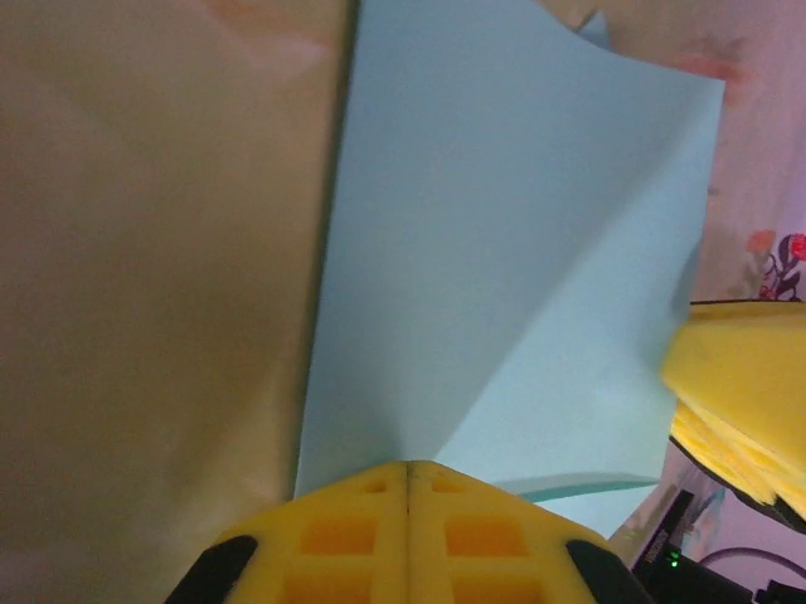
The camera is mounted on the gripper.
- Up or down relative to the camera picture to get the arm pointing at the paper at pixel column 524, row 166? Answer in a sentence.
- As shown by the wrist cam, the gripper reaches the paper at pixel column 524, row 166 in aim by moving up.
- Is the paper at pixel column 524, row 166 located on the left relative to the gripper in this image? Return a boolean.
- False
- please estimate depth for the paper at pixel column 524, row 166
Answer in a sentence.
- In camera coordinates, the paper at pixel column 524, row 166 has a depth of 9.9cm.
